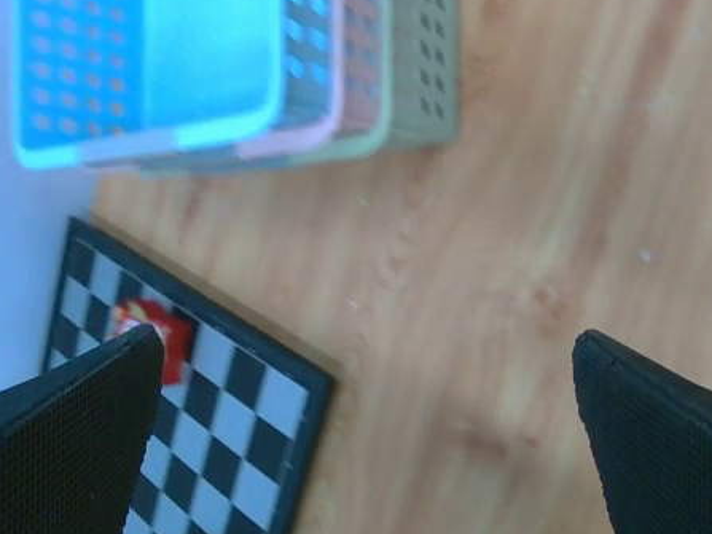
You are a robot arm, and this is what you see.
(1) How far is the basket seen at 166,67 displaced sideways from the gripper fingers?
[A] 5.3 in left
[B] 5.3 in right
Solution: [A] 5.3 in left
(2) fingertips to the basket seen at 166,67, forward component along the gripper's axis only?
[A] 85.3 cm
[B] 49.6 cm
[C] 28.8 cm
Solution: [C] 28.8 cm
